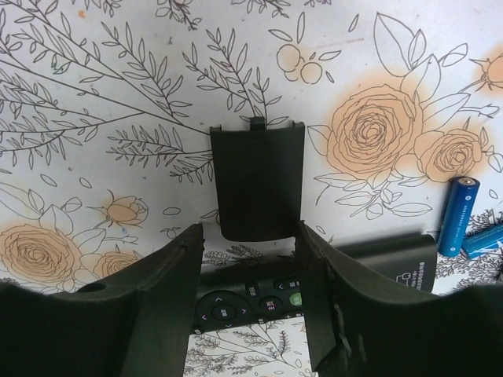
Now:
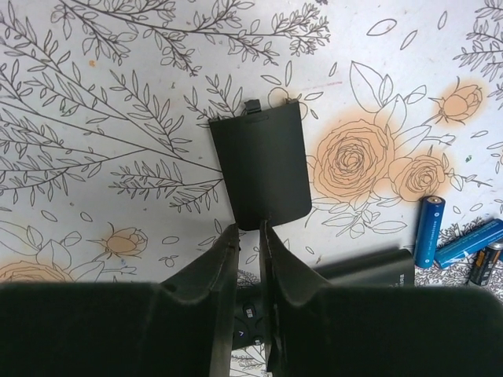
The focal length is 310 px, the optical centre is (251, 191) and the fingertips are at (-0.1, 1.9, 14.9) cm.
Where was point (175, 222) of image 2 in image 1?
[176, 193]
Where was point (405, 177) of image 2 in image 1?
[434, 154]
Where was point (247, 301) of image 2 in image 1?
[251, 279]
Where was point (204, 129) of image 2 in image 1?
[206, 92]
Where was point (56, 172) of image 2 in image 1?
[52, 134]
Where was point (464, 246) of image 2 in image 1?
[498, 235]
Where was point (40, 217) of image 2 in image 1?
[40, 181]
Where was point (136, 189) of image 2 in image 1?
[134, 156]
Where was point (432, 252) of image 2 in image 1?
[460, 240]
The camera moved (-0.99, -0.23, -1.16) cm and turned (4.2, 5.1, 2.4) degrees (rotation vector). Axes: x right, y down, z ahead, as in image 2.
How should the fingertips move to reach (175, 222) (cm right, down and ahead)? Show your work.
Match in image 1: (176, 193)
Lens distortion: small
Without the rotation = (176, 193) rotated by (-4.2, -5.1, -2.4) degrees = (146, 220)
Disparity in x = 146 − 175 = -29 px
Pixels from centre = 146 − 251 = -105 px
Depth = (focal length × move right − pixels from centre × move ahead) / disparity = (310 × (-0.99) − (-105) × (-1.16)) / (-29) = (-306.9 − 121.8) / (-29) = -428.7 / (-29) = 14.8 cm
Right of the camera = (x − centre x) × depth / focal length = (175 − 251) × 14.8 / 310 = -3.6 cm
Down from the camera = (y − centre y) × depth / focal length = (222 − 191) × 14.8 / 310 = 1.5 cm
Offset = (right, down, depth) − fingertips = (-3.6, 1.5, 14.8) − (-0.1, 1.9, 14.9) = (-3.5, -0.4, -0.1) cm
Between the fingers? maybe
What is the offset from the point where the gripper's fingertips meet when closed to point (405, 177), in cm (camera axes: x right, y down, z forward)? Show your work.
Match in image 1: (434, 154)
Lens distortion: small
Without the rotation = (434, 154) rotated by (-4.2, -5.1, -2.4) degrees = (396, 171)
Disparity in x = 396 − 405 = -9 px, too small to triangulate
Estimated depth ≈ 15.7 cm
Right of the camera = (x − centre x) × depth / focal length = (405 − 251) × 15.7 / 310 = 7.8 cm
Down from the camera = (y − centre y) × depth / focal length = (177 − 191) × 15.7 / 310 = -0.7 cm
Offset = (right, down, depth) − fingertips = (7.8, -0.7, 15.7) − (-0.1, 1.9, 14.9) = (7.9, -2.6, 0.8) cm
Between the fingers? no
